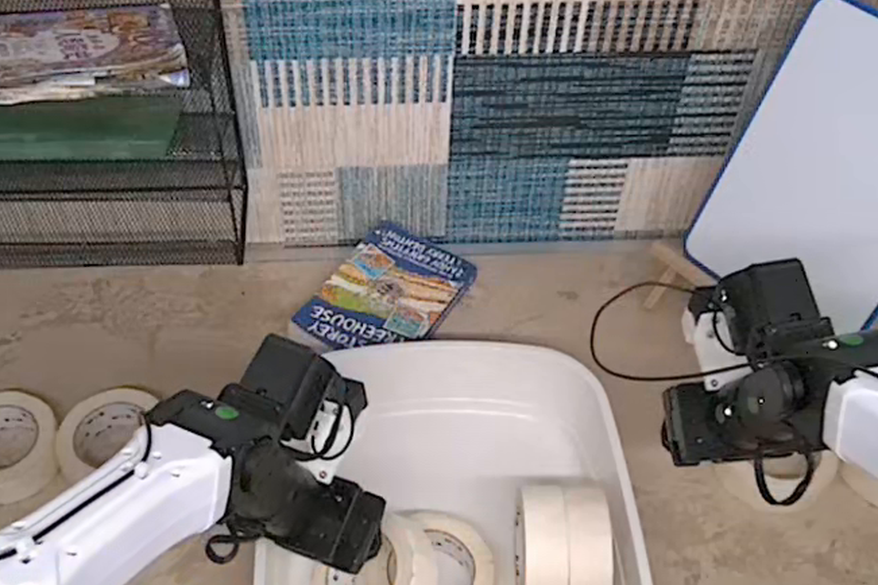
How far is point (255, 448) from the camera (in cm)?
65.9
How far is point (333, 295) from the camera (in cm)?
115.8
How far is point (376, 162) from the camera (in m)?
1.189
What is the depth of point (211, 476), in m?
0.623
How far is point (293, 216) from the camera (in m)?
1.242
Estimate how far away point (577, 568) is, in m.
0.851
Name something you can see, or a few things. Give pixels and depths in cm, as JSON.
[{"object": "black wire shelf rack", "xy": [130, 155], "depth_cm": 95.5}]
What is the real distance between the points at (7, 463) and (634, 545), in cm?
62.3
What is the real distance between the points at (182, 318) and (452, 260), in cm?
32.0
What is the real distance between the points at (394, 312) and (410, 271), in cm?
6.1
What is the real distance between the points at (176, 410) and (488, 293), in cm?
60.5
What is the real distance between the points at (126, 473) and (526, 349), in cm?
52.3
